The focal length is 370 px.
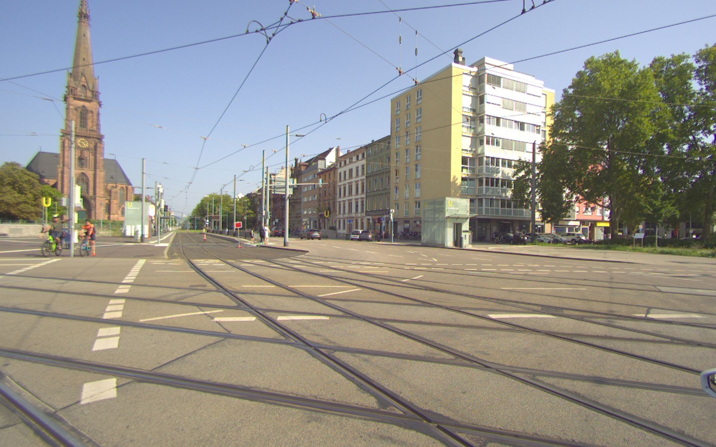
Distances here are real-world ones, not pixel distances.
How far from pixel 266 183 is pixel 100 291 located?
27.4 m

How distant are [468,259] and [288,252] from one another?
9.65m

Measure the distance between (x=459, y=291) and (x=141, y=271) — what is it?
9.63m

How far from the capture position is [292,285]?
918 centimetres

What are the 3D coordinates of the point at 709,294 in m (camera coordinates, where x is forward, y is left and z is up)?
(8.60, -8.22, -1.60)

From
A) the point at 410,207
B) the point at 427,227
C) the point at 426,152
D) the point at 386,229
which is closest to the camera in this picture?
the point at 427,227

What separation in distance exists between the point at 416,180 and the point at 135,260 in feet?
150

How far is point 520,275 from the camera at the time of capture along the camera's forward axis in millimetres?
11828

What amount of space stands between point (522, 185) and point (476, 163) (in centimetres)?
914

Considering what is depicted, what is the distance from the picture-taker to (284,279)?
399 inches

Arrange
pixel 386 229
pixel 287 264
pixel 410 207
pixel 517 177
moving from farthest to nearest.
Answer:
pixel 386 229 > pixel 410 207 > pixel 517 177 > pixel 287 264

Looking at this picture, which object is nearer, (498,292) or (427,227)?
(498,292)

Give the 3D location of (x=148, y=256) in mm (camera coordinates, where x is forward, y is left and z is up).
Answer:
(16900, 9548, -1425)

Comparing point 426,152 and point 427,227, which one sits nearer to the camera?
point 427,227

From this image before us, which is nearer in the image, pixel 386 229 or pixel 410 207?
pixel 410 207

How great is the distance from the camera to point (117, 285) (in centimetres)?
877

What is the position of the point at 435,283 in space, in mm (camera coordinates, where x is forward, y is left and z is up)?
(9690, -2036, -1528)

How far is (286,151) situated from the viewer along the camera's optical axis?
1137 inches

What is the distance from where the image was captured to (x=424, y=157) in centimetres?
5375

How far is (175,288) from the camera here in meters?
8.57

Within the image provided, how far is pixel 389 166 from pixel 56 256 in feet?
168

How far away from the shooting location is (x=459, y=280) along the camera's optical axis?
34.5 ft

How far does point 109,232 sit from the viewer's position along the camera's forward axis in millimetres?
52018
